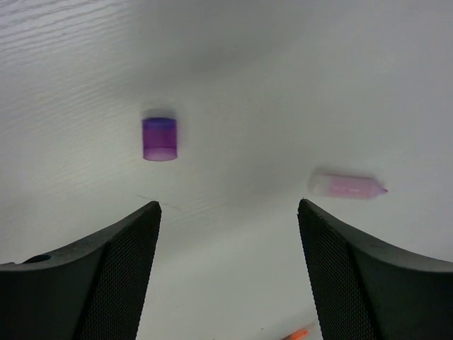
<question>The purple cap is how far from the camera?</question>
<answer>around 20.8 centimetres</answer>
<question>Give me the width of the purple cap, please.</question>
<answer>around 2.5 centimetres</answer>
